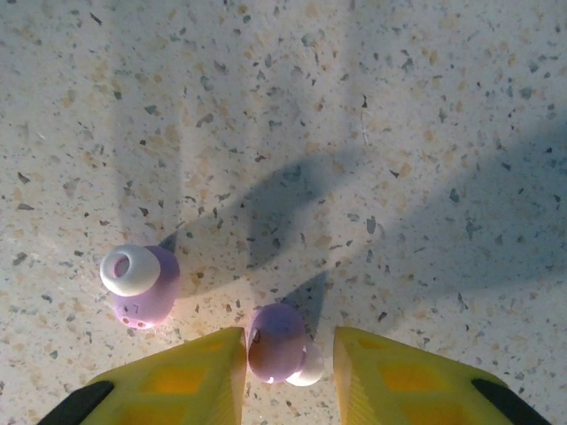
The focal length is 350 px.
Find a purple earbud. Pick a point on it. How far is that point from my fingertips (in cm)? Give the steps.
Where the fingertips would meet: pixel (289, 344), depth ≈ 9.3 cm
Purple earbud: pixel (140, 274), depth ≈ 7.8 cm
Ahead = object depth - fingertip depth = 7.8 - 9.3 = -1.5 cm
Right of the fingertips ≈ -3.4 cm
Down from the fingertips ≈ -2.1 cm
Total distance = √(ahead² + right² + down²) = √((-1.5)² + (-3.4)² + (-2.1)²) = 4.3 cm
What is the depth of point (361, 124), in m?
0.095
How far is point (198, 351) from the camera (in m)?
0.075
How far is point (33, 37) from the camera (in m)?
0.083
